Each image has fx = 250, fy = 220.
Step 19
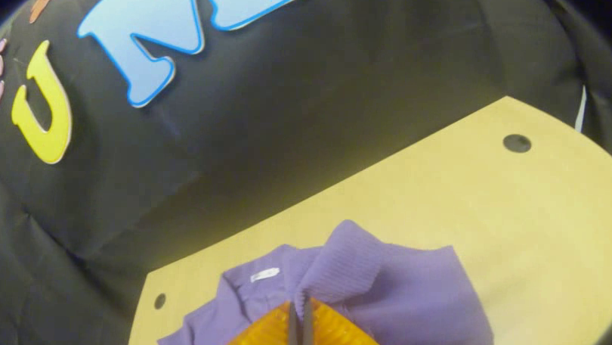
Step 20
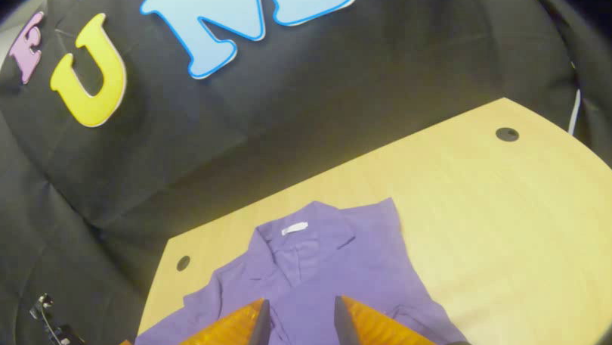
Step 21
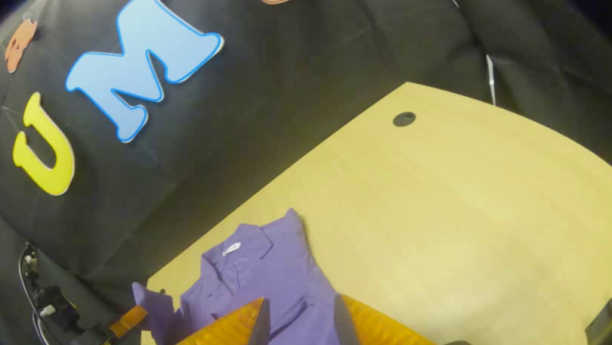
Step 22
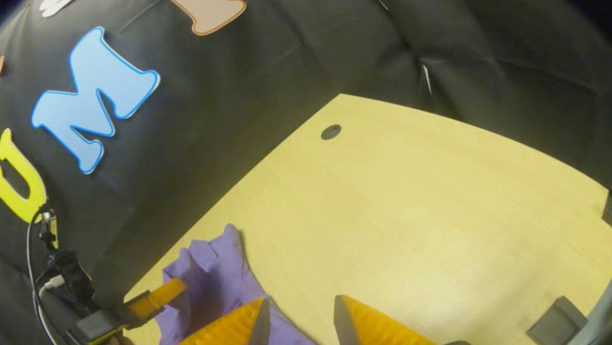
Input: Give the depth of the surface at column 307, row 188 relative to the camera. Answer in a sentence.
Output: The range from the camera to the surface at column 307, row 188 is 19.9 inches.
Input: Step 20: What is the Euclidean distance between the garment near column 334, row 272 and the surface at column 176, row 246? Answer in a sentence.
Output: The distance from the garment near column 334, row 272 to the surface at column 176, row 246 is 24.1 inches.
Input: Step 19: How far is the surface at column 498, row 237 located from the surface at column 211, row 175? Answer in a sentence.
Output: From the surface at column 498, row 237 to the surface at column 211, row 175 it is 20.1 inches.
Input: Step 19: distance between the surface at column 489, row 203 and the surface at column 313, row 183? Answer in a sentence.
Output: distance from the surface at column 489, row 203 to the surface at column 313, row 183 is roughly 13.6 inches
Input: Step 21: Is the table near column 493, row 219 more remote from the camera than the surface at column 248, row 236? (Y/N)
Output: N.
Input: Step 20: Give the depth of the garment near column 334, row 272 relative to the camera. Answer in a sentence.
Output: The distance from the camera to the garment near column 334, row 272 is 13.9 inches.
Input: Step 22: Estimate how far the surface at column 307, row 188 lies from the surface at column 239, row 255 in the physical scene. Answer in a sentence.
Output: The distance of the surface at column 239, row 255 from the surface at column 307, row 188 is about 8.2 inches.
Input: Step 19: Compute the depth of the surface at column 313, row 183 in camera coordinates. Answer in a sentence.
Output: The estimated depth of the surface at column 313, row 183 from the camera is 20.1 inches.
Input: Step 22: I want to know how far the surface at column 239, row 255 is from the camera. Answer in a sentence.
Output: By my estimate, the surface at column 239, row 255 is 17.5 inches from the camera.
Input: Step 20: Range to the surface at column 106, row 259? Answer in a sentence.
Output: Measured from the camera, the surface at column 106, row 259 is 32.3 inches away.
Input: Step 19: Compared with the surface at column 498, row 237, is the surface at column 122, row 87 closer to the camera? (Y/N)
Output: N.
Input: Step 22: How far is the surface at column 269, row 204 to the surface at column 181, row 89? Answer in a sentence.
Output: The direct distance between the surface at column 269, row 204 and the surface at column 181, row 89 works out to 15.7 inches.
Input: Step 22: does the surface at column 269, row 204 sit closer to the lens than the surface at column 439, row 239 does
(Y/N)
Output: N.
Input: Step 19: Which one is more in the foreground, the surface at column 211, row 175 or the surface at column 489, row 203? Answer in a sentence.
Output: Weighing the surface at column 211, row 175 against the surface at column 489, row 203 for camera distance, the nearer is the surface at column 489, row 203.
